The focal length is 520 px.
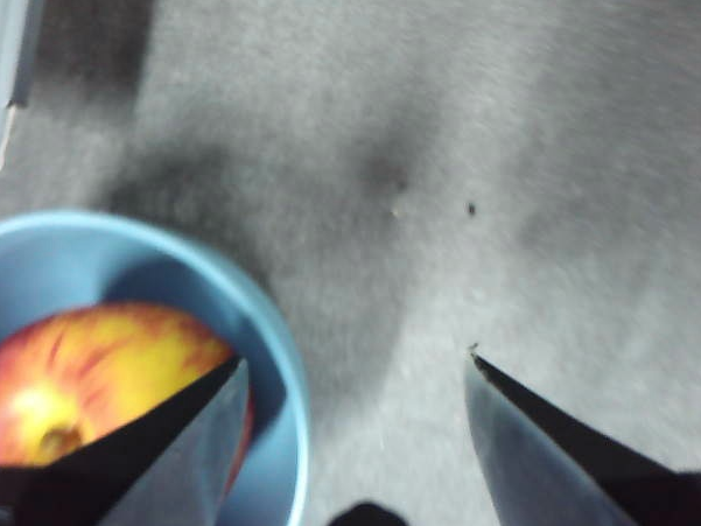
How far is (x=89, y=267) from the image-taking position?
0.571 feet

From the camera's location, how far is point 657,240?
0.169 meters

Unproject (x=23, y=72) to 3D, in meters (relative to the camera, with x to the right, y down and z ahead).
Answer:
(-0.095, -0.056, 0.156)

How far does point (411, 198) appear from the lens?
0.177m

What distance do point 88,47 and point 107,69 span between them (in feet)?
0.033

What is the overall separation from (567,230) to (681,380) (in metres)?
0.064

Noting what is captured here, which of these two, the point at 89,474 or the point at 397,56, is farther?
the point at 397,56

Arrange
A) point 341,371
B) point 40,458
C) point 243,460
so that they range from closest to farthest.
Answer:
point 40,458 → point 243,460 → point 341,371

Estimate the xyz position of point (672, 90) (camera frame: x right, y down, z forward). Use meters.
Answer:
(0.100, -0.054, 0.162)

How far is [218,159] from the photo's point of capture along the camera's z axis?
183 mm

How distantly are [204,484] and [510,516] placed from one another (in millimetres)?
60

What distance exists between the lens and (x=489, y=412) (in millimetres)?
112

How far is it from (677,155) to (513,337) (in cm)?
7.7

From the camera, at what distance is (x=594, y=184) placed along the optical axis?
0.554 feet

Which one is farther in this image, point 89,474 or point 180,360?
point 180,360

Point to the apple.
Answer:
[95,360]

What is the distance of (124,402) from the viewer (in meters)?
0.131

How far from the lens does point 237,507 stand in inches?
6.43
